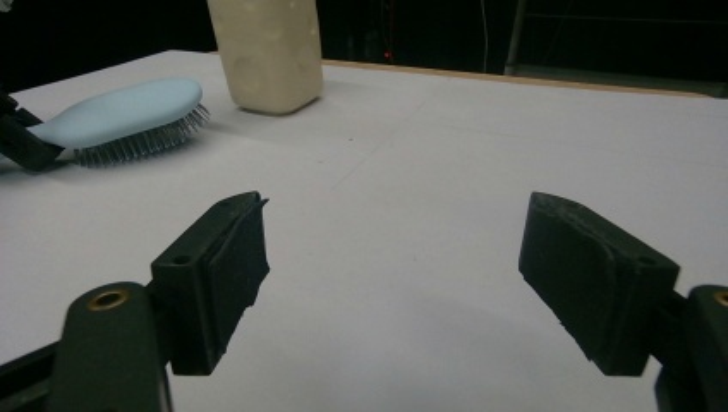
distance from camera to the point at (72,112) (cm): 30.2
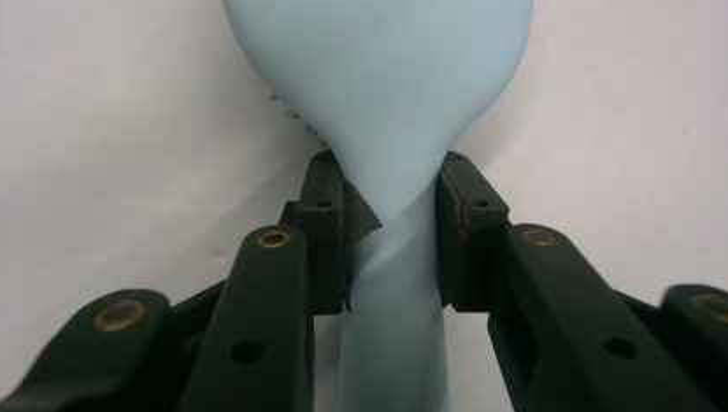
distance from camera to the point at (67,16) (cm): 10.9
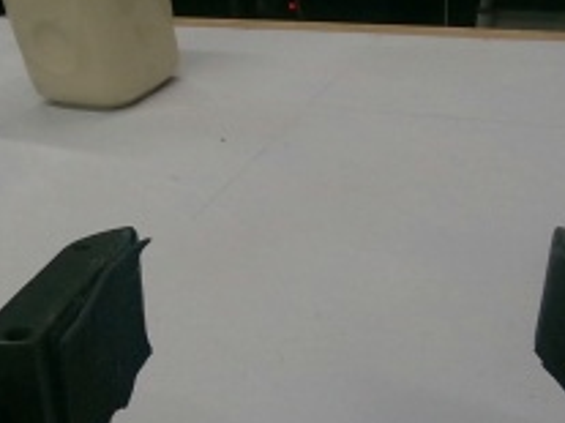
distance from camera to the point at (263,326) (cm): 19.8
